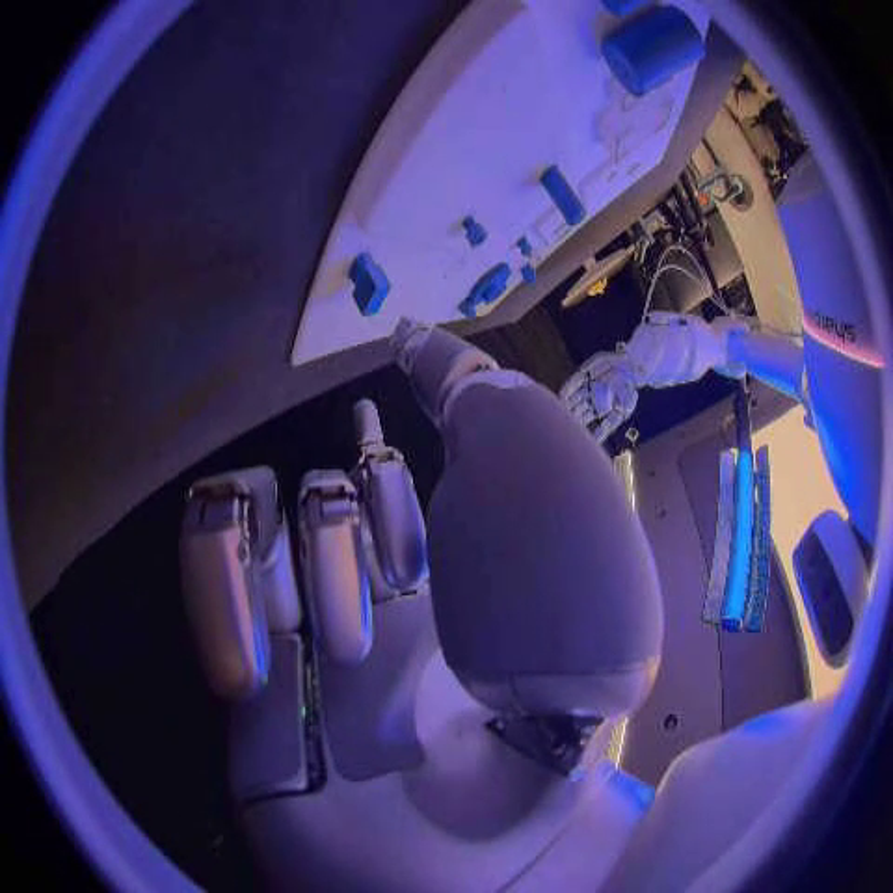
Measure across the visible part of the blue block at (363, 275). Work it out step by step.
Actual span ≈ 3.0 cm
Edges: (355, 258), (380, 307)
Apparent span = √((380 − 355)² + (307 − 258)²) = 55 px
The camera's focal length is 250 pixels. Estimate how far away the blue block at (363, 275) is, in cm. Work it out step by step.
Distance = focal length × actual span ÷ apparent span = 250 × 3.0 ÷ 55 = 13.6 cm
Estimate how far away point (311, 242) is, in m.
0.106
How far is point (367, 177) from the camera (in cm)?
8.7
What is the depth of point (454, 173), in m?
0.099
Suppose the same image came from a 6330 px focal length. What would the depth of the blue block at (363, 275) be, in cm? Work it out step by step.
Distance = focal length × actual span ÷ apparent span = 6330 × 3.0 ÷ 55 = 345.3 cm
